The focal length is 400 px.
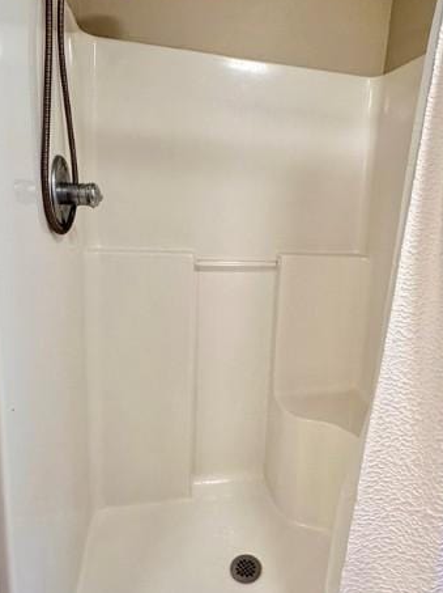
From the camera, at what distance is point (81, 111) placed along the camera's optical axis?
50.7 inches

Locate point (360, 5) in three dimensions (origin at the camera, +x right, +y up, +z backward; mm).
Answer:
(511, 1067, -1372)

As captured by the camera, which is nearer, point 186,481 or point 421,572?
point 421,572

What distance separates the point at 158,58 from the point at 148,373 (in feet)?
3.50

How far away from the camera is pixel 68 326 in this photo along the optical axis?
3.83 ft

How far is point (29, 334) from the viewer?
0.83 m

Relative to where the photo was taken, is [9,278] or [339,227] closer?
[9,278]

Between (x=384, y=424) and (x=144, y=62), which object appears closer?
(x=384, y=424)

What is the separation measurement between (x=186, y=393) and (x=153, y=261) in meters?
0.50

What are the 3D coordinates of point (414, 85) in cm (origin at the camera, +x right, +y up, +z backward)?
(62, 68, -120)

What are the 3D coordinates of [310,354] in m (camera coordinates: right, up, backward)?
(0.36, -0.22, -1.57)

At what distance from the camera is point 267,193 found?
1458 mm

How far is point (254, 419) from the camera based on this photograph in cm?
163

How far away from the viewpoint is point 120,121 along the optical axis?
135 centimetres

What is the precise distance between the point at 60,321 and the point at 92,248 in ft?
1.27

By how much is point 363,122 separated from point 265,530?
5.01 feet

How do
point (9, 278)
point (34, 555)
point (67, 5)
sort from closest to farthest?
point (9, 278), point (34, 555), point (67, 5)

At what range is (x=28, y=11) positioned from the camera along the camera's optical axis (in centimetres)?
80

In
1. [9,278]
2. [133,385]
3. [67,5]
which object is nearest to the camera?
[9,278]

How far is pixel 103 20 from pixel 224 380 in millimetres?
1296

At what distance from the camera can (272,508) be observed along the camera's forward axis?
154cm

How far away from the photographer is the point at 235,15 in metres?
1.34

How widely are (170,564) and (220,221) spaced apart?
1126mm
